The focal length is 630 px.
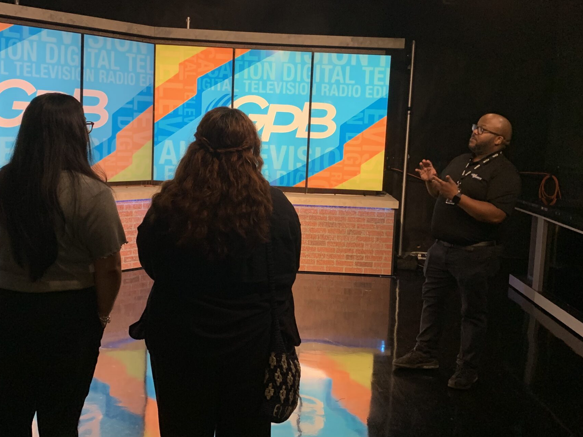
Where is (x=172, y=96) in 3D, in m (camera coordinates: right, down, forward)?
(-1.31, -1.36, 6.97)

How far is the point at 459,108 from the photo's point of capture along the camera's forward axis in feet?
24.3

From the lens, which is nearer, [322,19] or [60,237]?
[60,237]

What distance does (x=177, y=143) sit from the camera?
23.3 feet

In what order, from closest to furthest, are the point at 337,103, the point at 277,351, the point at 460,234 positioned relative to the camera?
1. the point at 277,351
2. the point at 460,234
3. the point at 337,103

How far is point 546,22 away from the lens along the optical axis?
7.27 meters

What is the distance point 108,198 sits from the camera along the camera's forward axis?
2.09m

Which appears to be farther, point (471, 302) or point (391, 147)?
point (391, 147)

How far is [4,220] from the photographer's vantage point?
81.8 inches

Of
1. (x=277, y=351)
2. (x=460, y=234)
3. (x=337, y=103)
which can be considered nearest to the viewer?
(x=277, y=351)

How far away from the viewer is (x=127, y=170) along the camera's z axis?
6.86m

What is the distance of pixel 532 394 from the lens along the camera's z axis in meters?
3.89

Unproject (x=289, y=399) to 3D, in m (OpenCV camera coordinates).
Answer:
(0.00, 0.53, 1.90)

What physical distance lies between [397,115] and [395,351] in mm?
3678

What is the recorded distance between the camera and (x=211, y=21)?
24.4 feet

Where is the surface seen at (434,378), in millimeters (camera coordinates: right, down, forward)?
(905, 1016, 4060)

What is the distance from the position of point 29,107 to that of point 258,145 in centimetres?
78

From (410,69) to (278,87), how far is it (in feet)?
5.14

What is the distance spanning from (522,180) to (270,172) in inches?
119

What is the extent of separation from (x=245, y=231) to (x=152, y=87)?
5.51 m

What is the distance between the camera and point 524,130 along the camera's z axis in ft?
24.5

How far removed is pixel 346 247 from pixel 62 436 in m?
4.84
